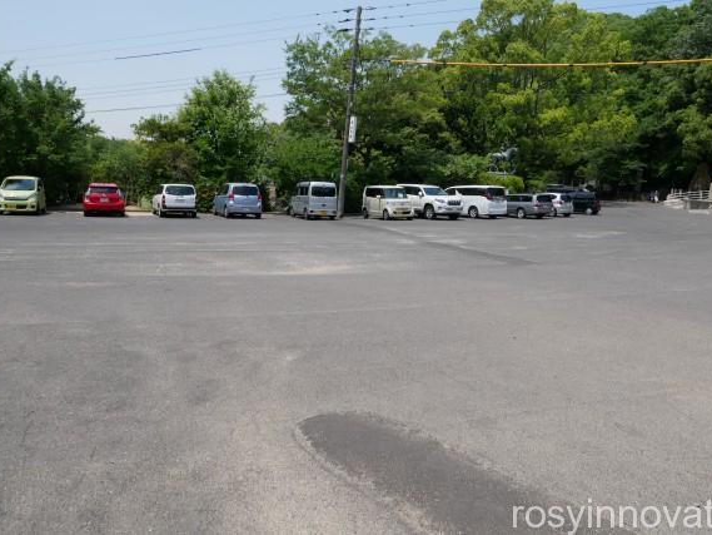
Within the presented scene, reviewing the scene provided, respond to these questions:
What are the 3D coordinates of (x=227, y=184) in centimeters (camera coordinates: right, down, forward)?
(-683, -438, 3440)

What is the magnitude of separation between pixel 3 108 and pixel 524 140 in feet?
116

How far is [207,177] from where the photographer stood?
3984 cm

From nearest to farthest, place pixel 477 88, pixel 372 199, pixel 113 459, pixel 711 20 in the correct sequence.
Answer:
pixel 113 459, pixel 372 199, pixel 477 88, pixel 711 20

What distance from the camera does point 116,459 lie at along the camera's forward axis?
14.0ft

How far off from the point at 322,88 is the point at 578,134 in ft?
72.0

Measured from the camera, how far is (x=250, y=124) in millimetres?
40238

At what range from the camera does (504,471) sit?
13.7 ft

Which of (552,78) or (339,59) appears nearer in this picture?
(339,59)

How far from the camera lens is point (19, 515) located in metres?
3.54

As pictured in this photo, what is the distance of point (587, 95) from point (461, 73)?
37.4 feet

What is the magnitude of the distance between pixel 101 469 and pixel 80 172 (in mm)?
38007

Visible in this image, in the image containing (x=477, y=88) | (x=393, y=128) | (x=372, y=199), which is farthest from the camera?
(x=477, y=88)

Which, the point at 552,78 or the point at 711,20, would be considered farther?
the point at 711,20

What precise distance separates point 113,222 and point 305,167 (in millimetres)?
14469

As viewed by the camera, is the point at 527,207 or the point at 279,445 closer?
the point at 279,445

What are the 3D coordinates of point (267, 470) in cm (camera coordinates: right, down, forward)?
(-57, 130, 417)

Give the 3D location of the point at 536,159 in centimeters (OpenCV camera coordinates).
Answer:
(1459, -872, 5211)

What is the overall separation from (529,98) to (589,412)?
46.9m

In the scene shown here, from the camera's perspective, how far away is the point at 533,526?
11.5ft

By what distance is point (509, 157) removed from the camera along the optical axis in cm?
5302

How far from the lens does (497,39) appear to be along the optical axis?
50.5 m

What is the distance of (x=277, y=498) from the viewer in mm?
3797
